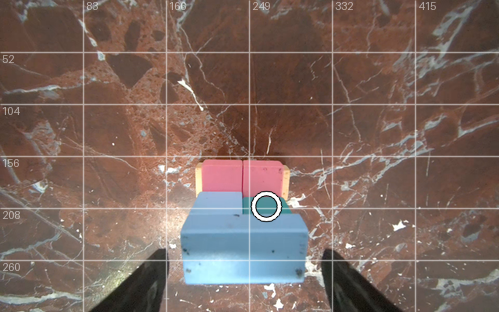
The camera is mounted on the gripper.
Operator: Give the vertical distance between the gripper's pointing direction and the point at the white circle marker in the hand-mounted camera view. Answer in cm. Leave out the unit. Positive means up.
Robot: 1.1
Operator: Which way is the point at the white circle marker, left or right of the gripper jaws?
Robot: right
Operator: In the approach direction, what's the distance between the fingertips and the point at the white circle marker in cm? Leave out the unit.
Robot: 2.5
